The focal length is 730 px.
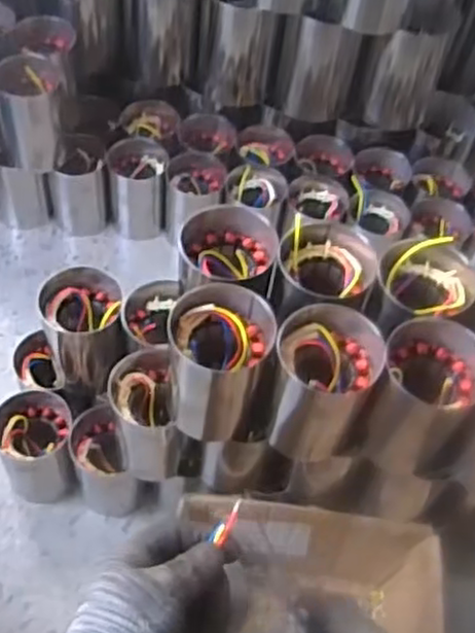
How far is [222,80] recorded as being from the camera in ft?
3.670

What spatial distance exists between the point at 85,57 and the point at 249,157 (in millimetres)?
289

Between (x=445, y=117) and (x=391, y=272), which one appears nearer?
(x=391, y=272)

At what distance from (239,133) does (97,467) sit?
0.566m

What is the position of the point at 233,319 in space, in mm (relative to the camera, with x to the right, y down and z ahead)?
(-3, 3, 655)

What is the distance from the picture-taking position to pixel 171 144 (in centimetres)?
114.2

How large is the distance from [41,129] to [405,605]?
77.1 centimetres

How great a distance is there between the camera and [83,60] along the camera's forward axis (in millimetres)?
1126

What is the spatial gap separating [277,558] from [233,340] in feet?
0.945

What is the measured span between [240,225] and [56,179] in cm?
47.6

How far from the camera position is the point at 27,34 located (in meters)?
1.028

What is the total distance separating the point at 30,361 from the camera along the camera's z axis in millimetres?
886

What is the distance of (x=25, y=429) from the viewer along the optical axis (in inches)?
33.47

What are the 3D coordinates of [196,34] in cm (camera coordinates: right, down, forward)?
(-6.0, -40.8, 108.8)

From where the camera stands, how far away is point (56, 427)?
861mm

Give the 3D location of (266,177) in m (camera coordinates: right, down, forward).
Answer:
(0.043, -0.203, 1.087)

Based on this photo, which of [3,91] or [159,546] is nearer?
[159,546]

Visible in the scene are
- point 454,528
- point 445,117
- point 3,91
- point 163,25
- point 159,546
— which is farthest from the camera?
point 445,117

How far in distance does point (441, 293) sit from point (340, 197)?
16.23 inches

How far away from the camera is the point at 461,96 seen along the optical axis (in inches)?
46.98

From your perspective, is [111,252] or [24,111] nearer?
[24,111]

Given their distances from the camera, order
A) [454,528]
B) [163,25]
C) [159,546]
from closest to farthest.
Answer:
[159,546] → [454,528] → [163,25]

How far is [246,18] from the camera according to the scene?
3.434 ft
